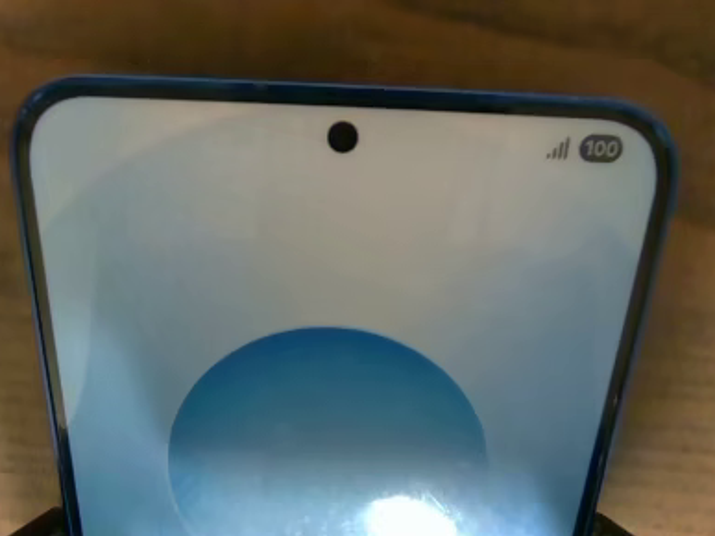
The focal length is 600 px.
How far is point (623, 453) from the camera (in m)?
0.09
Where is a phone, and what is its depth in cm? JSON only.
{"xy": [340, 265], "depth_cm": 7.1}
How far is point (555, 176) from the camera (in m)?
0.07
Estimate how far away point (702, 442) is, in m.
0.09
